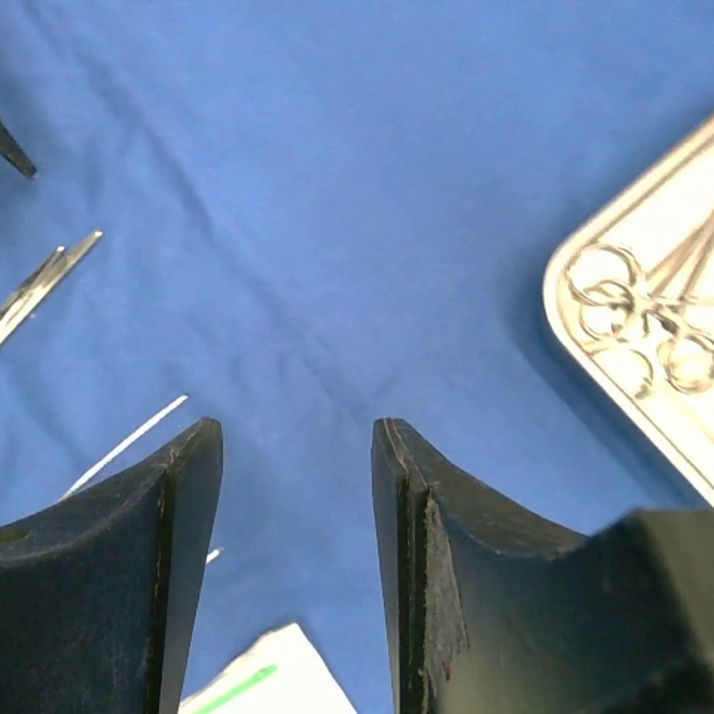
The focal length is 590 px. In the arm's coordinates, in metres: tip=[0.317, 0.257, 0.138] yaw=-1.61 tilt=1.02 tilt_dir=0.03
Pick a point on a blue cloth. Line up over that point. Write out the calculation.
Blue cloth: pixel (333, 189)
Spot straight below the gripper: (330, 434)
Offset right in the image ≈ 0.003 m
Offset up in the image ≈ 0.112 m
Image right, in the arm's axes = (cos(yaw), sin(yaw)) = (cos(-1.61), sin(-1.61)) = (-0.039, -0.999)
Image up, in the arm's axes = (-sin(yaw), cos(yaw)) = (0.999, -0.039)
Move = offset right * image right + offset up * image up = 0.003 * (-0.039, -0.999) + 0.112 * (0.999, -0.039) = (0.112, -0.007) m
Target = tip + move = (0.317, 0.257) + (0.112, -0.007) = (0.429, 0.250) m
Distance to move = sqrt(0.112^2 + (-0.007)^2) = 0.112 m
Already lined up (within 0.02 m)? 0.112 >= 0.02, so no
